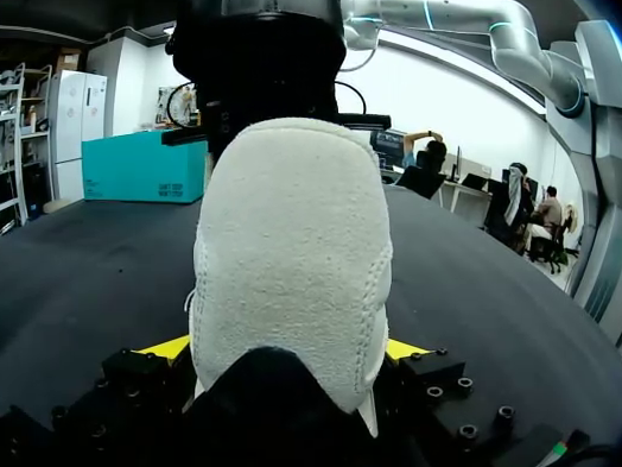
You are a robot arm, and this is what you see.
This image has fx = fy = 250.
The distance between the camera and the spot at pixel (293,284) comes out to 68 millimeters.
When the spot at pixel (401,339) and the spot at pixel (229,315) are compared by camera distance, the farther is the spot at pixel (401,339).
Between the spot at pixel (293,284) and the spot at pixel (401,339), the distance is 135 millimeters.
In this image, the depth of the spot at pixel (360,233) is roughly 72 millimeters.
From the viewpoint of this photo, the spot at pixel (331,376) is 65 millimeters away.
